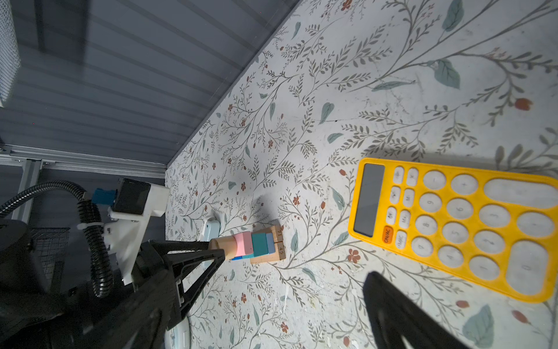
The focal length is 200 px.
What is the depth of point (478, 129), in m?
0.17
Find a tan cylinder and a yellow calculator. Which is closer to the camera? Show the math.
Tan cylinder: pixel (225, 242), depth ≈ 27.7 cm
Yellow calculator: pixel (468, 221), depth ≈ 16.1 cm
Comparison: 16.1 < 27.7
Closer: yellow calculator
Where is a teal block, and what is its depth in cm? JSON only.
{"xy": [258, 238], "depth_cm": 29.5}
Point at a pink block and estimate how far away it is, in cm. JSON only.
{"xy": [245, 249], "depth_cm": 27.1}
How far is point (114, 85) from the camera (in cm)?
46.3
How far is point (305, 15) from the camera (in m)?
0.33
